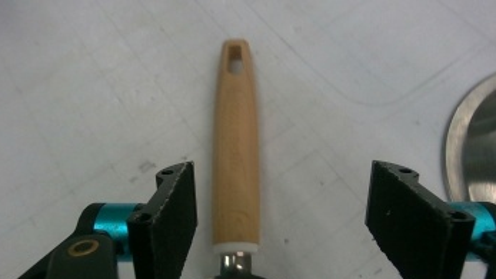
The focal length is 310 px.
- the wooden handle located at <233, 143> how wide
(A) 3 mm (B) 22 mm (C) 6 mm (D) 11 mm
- B
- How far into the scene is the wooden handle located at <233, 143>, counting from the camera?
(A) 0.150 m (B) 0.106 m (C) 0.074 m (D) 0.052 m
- A
